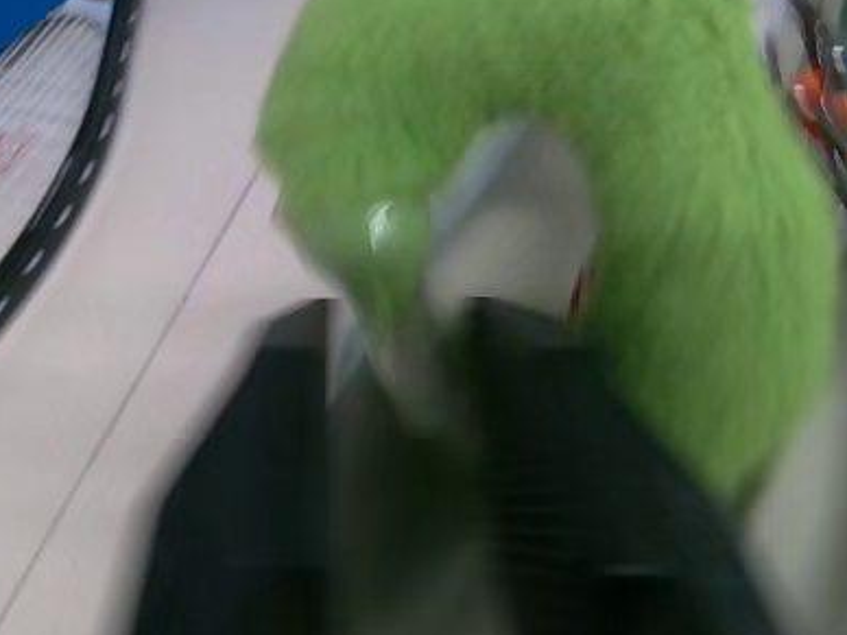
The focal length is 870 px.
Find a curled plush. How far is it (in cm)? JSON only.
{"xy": [653, 177], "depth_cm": 7.6}
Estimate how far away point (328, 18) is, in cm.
9.0
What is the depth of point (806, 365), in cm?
7.5
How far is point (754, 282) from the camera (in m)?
0.074
